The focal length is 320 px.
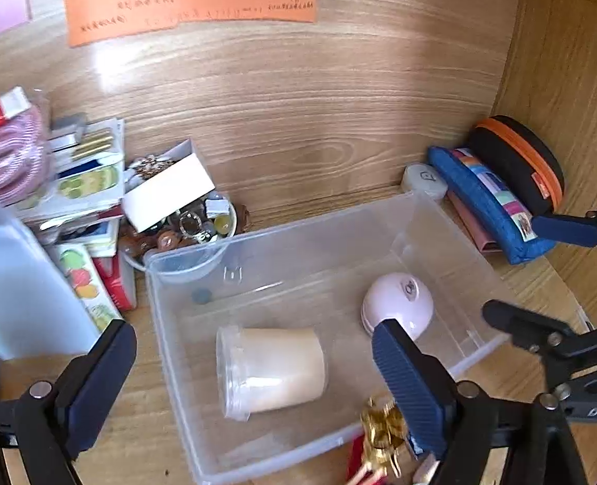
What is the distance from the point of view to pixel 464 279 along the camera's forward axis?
10.49 inches

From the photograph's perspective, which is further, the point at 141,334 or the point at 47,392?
the point at 141,334

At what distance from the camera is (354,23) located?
0.829 ft

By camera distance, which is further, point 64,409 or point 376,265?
point 376,265

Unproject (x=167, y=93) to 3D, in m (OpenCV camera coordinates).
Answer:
(-0.109, -0.129, 0.237)

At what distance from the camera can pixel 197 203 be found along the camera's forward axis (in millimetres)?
275

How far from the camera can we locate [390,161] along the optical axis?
405 millimetres

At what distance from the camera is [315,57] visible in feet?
0.878

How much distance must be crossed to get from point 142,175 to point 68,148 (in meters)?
0.067

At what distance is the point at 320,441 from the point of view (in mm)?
145

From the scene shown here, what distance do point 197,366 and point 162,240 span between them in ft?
0.350

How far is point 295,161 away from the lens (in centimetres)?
34.5

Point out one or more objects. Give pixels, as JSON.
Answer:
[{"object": "clear bin", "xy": [436, 232]}]

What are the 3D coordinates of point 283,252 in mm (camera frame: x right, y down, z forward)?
(-13, 8, 270)

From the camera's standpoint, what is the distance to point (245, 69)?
0.251 metres

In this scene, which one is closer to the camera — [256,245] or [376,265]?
[256,245]

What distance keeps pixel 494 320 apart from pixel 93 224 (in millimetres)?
250

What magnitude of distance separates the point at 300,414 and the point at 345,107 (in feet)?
0.973
